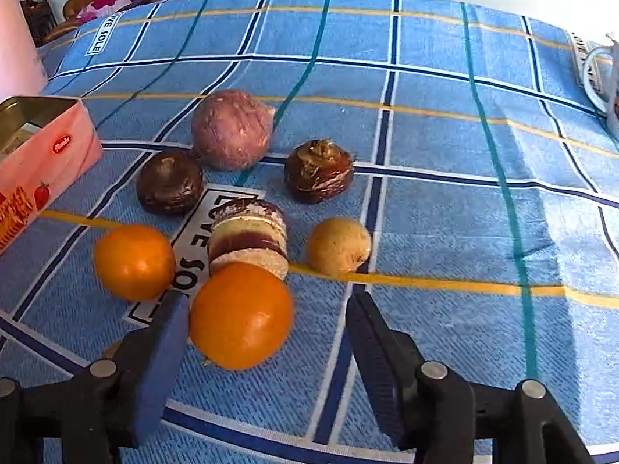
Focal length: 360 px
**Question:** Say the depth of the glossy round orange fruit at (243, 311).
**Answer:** 4.4 inches

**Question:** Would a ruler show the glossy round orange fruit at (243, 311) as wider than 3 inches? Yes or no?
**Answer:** No

